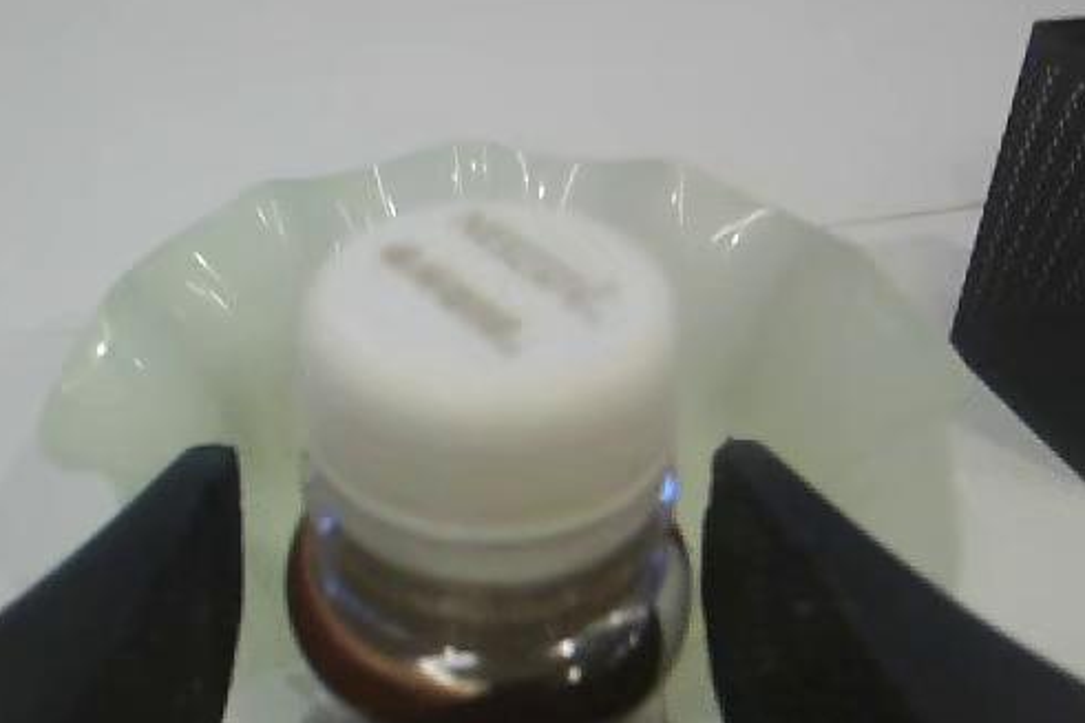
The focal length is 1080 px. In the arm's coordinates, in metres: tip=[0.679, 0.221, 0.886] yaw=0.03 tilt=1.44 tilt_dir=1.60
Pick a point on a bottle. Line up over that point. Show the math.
Bottle: at (491, 573)
Going straight down, the gripper lands at: (471, 520)
Gap right in the picture ≈ 0.000 m
Gap up in the picture ≈ -0.030 m
Picture right, in the arm's axes = (cos(yaw), sin(yaw)) = (cos(0.03), sin(0.03)) = (1.000, 0.030)
Picture up, in the arm's axes = (-sin(yaw), cos(yaw)) = (-0.030, 1.000)
Move = gap right × picture right + gap up × picture up = 0.000 × (1.000, 0.030) + (-0.030) × (-0.030, 1.000) = (0.001, -0.030) m
New position = tip + move = (0.679, 0.221) + (0.001, -0.030) = (0.680, 0.191) m
Length of the move = √(0.001² + (-0.030)²) = 0.030 m
Lined up before the move (within 0.02 m)? 0.030 ≥ 0.02, so no
